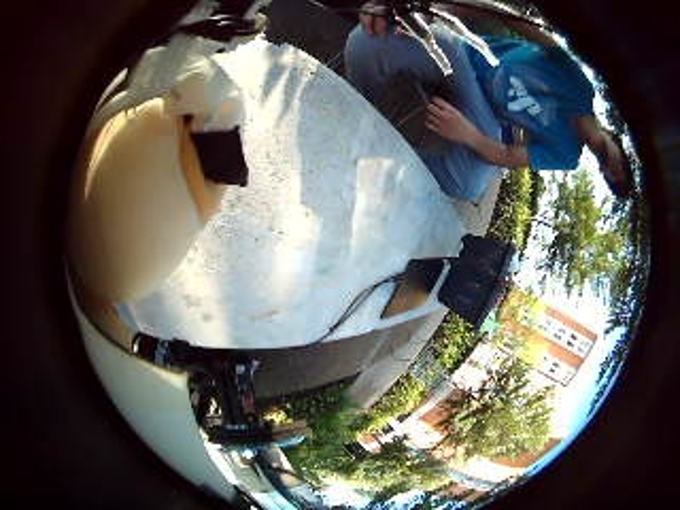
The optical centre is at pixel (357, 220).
### What's the range from the camera to pixel (292, 177)?
Estimated at 9.1 in.

### Let me know the depth of pixel (307, 92).
That's 7.6 in.

### the depth at pixel (496, 298)?
It's roughly 22.4 in from the lens.

### I'm trying to tell which is farther from the camera, pixel (281, 105) or pixel (317, 109).
Pixel (317, 109) is more distant.

